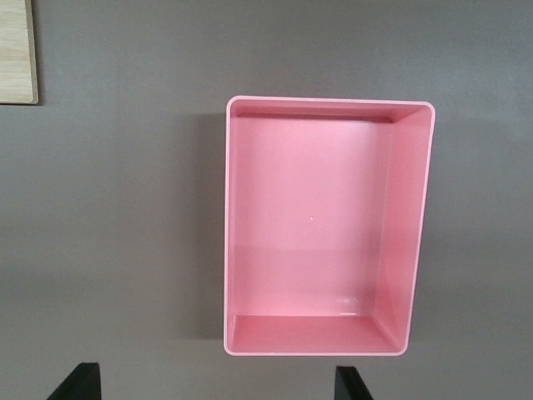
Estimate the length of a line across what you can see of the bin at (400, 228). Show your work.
True size ≈ 32.4 cm
Edges: (326, 354), (330, 99)
Apparent size = sqrt((330 - 326)^2 + (354 - 99)^2) = 255 px
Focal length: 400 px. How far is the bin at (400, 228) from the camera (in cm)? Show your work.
Distance = focal length * true size / apparent size = 400 * 32.4 / 255 = 50.8 cm
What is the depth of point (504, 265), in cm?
60.4
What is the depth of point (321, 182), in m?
0.571
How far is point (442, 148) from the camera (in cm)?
56.5
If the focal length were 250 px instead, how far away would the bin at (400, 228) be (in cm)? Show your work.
Distance = focal length * true size / apparent size = 250 * 32.4 / 255 = 31.8 cm
